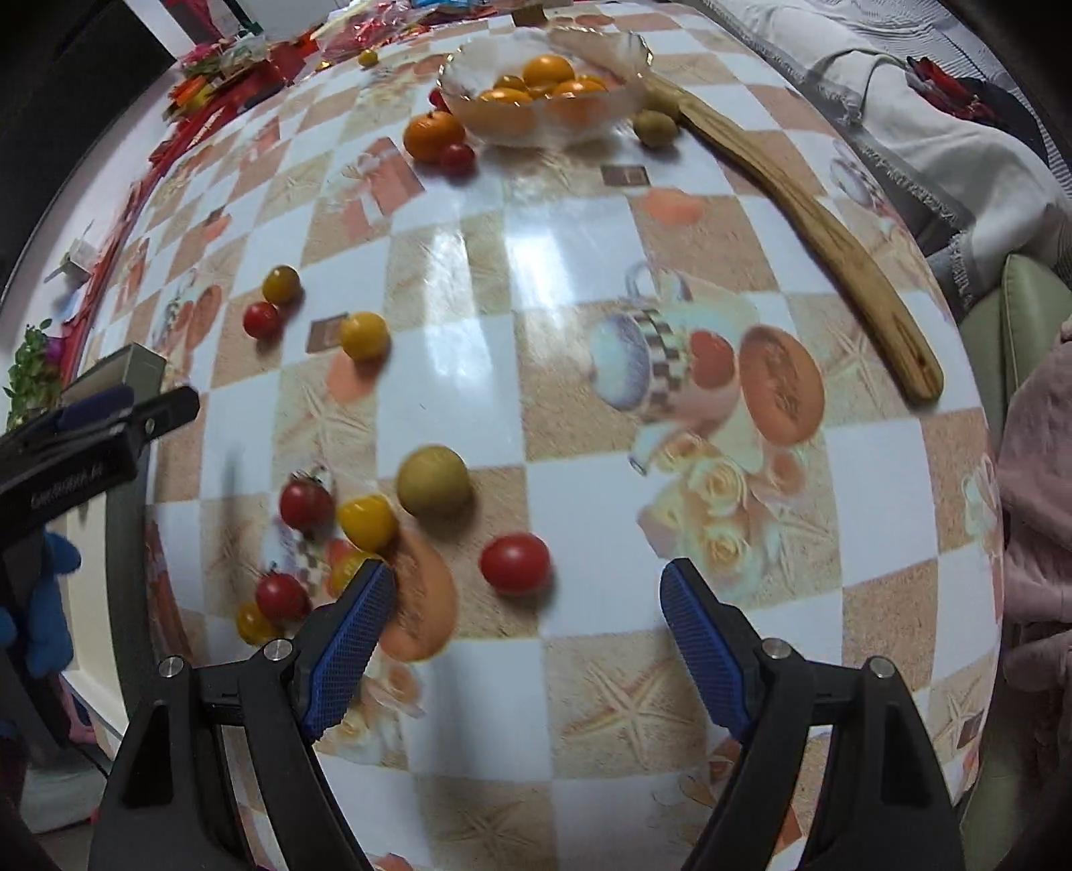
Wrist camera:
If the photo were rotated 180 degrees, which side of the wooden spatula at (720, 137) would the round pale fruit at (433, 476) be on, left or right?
Right.

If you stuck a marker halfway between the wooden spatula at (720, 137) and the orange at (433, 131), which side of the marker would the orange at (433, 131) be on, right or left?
Left.

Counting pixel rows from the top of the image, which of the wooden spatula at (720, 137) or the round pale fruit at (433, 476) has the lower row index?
The wooden spatula.

